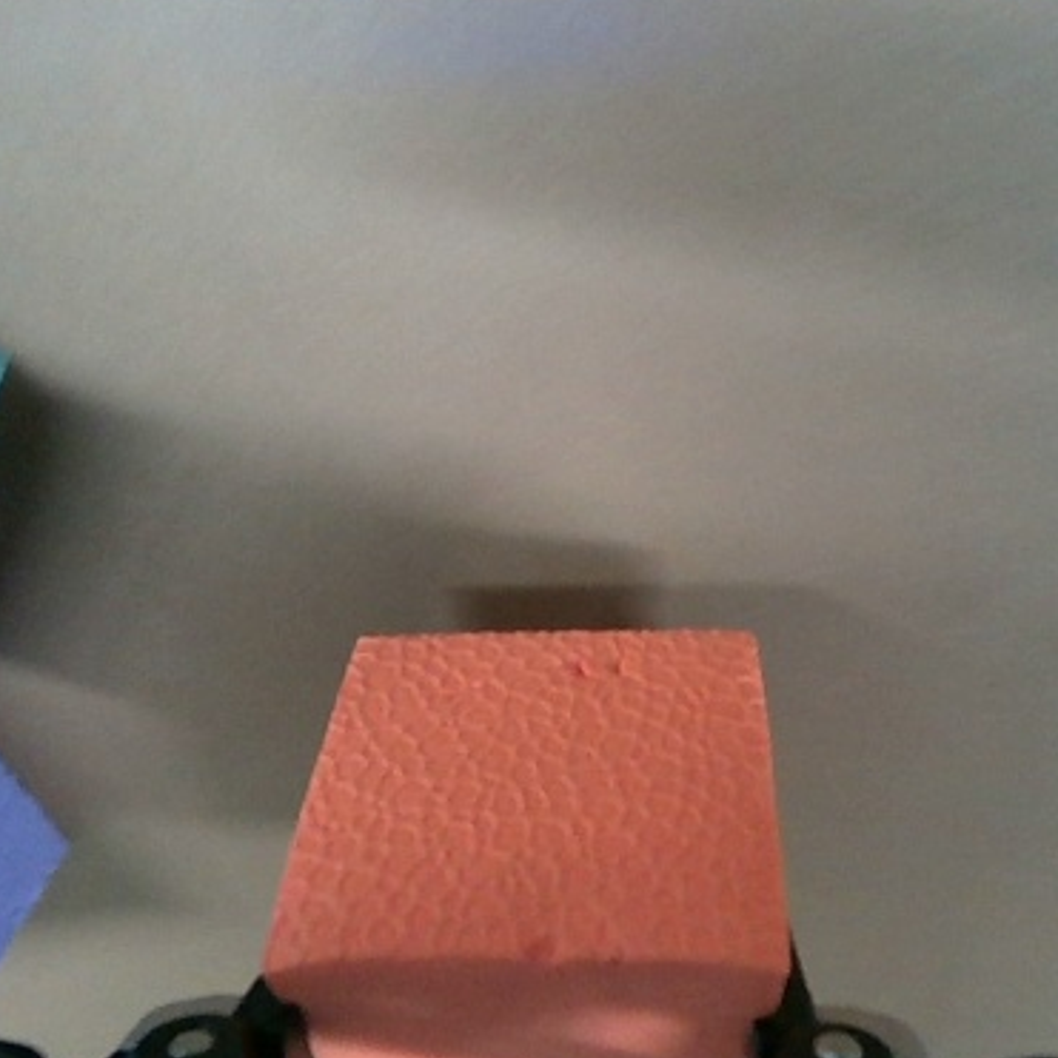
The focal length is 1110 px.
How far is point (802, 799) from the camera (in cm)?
21.2
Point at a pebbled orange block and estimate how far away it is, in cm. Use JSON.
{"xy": [529, 948], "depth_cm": 12.2}
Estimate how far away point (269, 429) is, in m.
0.176
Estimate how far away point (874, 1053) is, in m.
0.115
